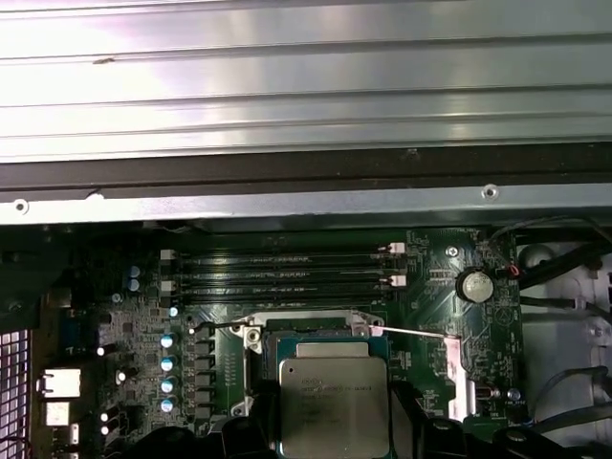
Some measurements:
- Along the viewing direction, how far away is the cpu seen at (335,403)? Round it.
- Around 15 centimetres.
- Between the point at (494,415) and the point at (435,56), which is further from where the shot was taken?
- The point at (435,56).
- the point at (544,188) vs the point at (105,63), which is further away
- the point at (105,63)
- what depth is the point at (553,342) at
Round it.
- The point at (553,342) sits about 26 centimetres away.
- What's the distance to the point at (386,69) from the camera position? Round it.
- 29 centimetres from the camera.
- Quick one: depth of the point at (491,62)? Round it.
- Its depth is about 29 centimetres.
- Estimate the distance that separates the point at (386,69) and the point at (544,188). Round it.
- 22 centimetres
- If you measured straight from the point at (494,415) to the cpu seen at (335,403) with a ruler, what would you get? Round it.
- That's roughly 16 centimetres.
